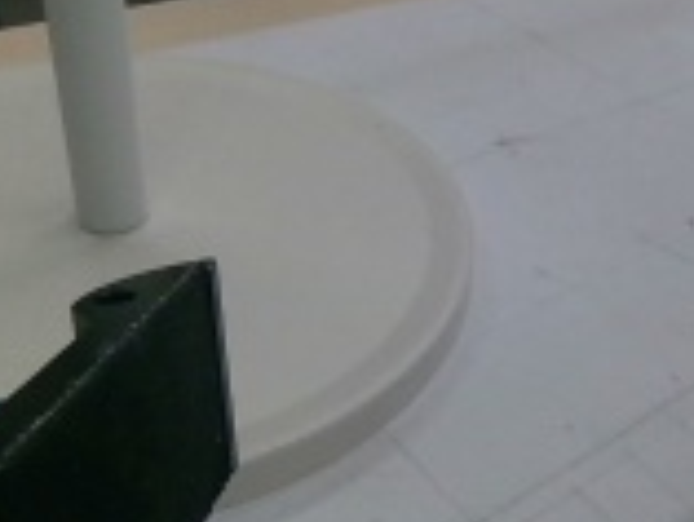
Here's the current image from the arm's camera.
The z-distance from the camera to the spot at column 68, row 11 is 25 cm.
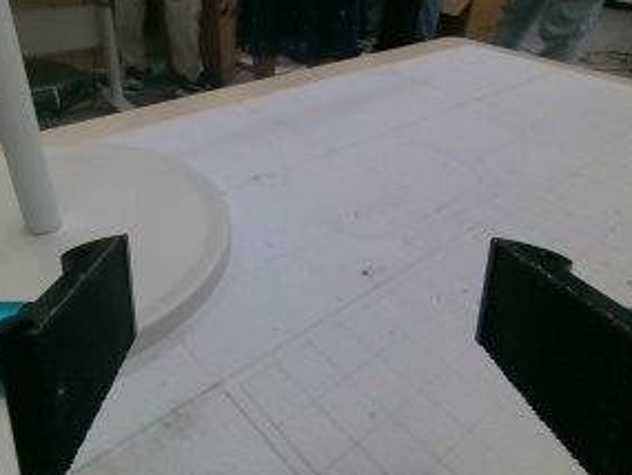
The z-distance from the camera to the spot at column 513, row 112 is 49 cm.
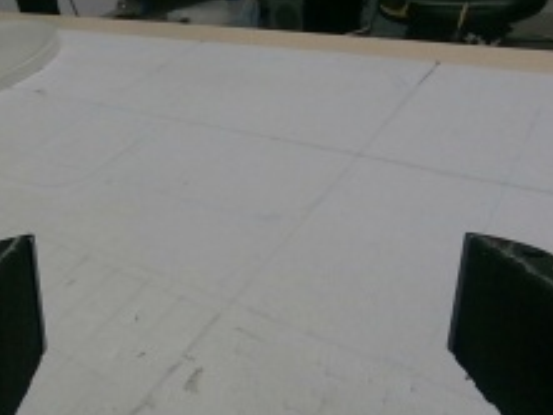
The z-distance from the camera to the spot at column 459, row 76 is 37 cm.
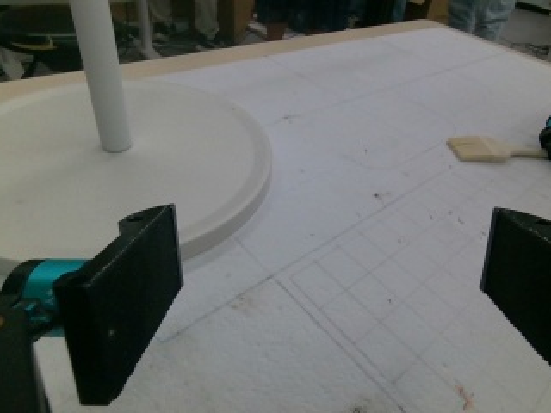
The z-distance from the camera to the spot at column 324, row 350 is 17 cm.
